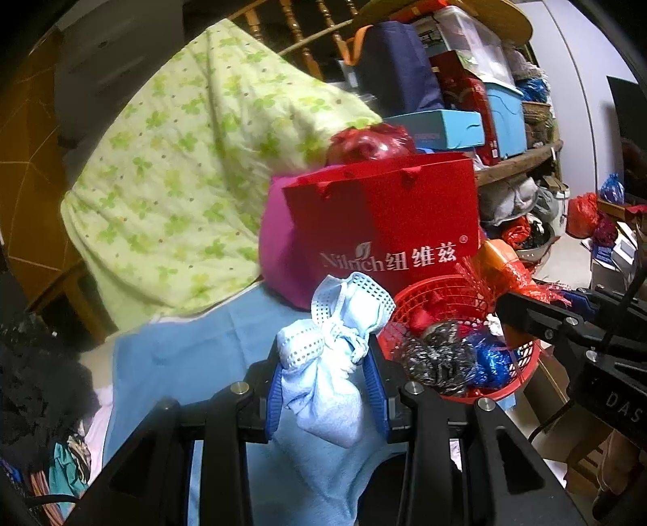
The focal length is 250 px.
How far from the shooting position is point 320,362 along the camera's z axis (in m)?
0.098

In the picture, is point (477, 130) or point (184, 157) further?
point (184, 157)

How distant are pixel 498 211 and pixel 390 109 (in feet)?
2.290

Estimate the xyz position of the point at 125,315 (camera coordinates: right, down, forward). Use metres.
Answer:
(-0.976, 0.188, 0.932)

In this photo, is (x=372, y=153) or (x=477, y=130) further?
(x=477, y=130)

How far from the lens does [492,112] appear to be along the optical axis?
0.569 m

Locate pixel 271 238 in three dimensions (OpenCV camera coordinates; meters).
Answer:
(-0.145, -0.109, 0.680)

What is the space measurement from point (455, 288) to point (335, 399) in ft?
1.214

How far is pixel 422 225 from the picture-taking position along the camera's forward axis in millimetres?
357

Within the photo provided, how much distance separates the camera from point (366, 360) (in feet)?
0.343

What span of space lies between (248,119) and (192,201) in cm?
45.8

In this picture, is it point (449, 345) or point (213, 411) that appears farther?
point (449, 345)

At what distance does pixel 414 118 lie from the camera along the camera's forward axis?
1.796 ft

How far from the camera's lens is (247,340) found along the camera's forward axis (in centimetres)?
60.9

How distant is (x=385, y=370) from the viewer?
0.089m

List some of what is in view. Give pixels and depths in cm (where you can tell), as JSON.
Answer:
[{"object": "blue tablecloth", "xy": [194, 356], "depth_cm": 61.4}, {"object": "red mesh basket", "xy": [522, 364]}]

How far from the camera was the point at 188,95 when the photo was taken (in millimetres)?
807

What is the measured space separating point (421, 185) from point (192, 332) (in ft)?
2.561
